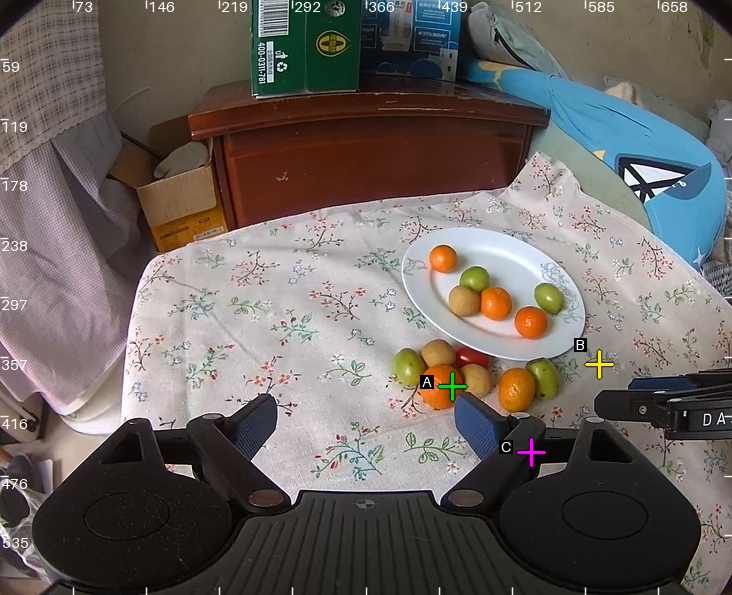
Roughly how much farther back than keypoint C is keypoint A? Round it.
Depth difference is 0.16 m.
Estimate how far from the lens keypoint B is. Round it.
About 0.28 m.
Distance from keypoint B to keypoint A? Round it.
About 0.17 m.
